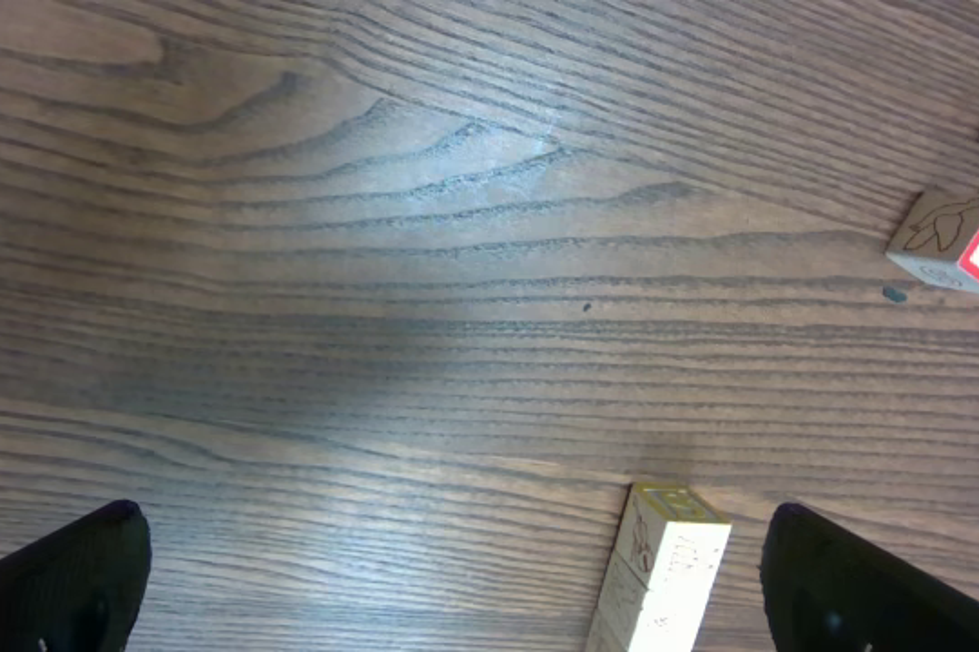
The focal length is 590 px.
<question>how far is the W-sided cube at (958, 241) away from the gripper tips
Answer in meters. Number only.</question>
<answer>0.240</answer>
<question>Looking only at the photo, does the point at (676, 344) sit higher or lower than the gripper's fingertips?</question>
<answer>higher</answer>
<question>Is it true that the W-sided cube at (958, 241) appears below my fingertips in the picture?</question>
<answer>no</answer>
